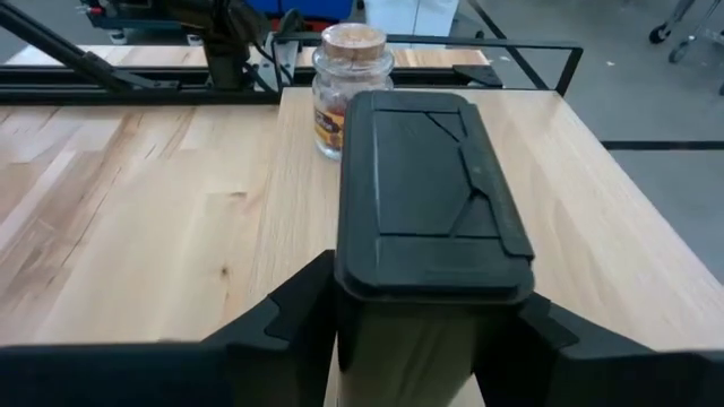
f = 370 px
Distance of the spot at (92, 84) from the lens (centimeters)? about 50.1 cm
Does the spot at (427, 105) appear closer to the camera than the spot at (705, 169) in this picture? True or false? true
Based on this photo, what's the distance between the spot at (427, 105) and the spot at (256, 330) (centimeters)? about 6.3 cm
